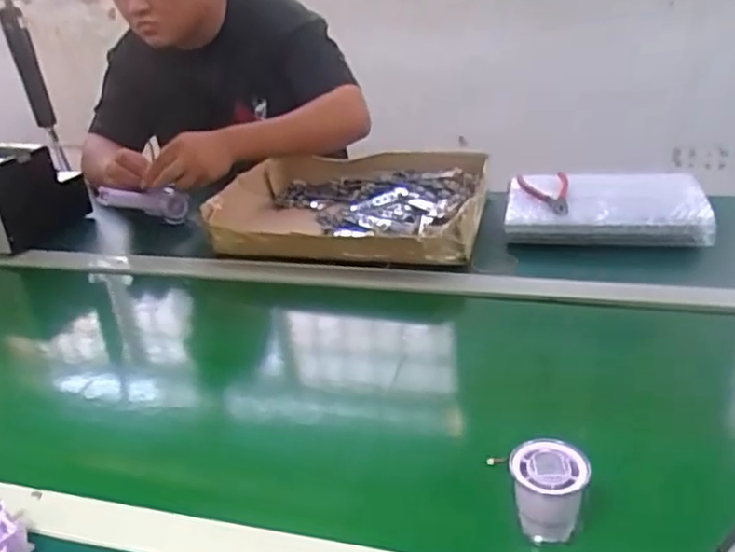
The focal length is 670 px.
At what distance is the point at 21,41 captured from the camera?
3.734 ft

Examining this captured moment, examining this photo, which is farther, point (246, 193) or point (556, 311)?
point (246, 193)

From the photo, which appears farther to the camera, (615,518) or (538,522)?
(615,518)

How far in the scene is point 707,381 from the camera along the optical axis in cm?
85.4

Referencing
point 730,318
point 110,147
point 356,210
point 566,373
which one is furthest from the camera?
point 110,147

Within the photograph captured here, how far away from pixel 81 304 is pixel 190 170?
30.0 centimetres

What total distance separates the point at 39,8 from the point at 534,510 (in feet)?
8.216

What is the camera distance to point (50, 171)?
45.02 inches

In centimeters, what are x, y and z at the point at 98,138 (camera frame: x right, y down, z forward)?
(-52.6, -26.9, 131.8)

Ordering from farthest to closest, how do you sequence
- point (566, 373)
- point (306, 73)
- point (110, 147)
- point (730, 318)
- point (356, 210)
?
point (306, 73) > point (110, 147) > point (356, 210) > point (566, 373) > point (730, 318)

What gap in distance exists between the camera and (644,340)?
33.14 inches

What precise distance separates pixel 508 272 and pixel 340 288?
22.5cm

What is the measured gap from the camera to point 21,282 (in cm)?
112.0

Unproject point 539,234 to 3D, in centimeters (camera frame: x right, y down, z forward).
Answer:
(23.9, -5.7, 93.1)

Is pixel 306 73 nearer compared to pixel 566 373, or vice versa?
pixel 566 373

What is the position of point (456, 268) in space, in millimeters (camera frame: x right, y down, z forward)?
(119, -11, 896)

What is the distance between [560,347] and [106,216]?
0.831 meters

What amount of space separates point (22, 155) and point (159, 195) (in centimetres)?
22.1

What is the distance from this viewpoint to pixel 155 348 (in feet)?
8.321

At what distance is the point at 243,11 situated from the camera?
4.570 ft

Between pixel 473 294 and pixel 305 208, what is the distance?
38.5cm

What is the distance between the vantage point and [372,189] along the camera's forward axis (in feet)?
3.683

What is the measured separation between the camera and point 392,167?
45.47 inches
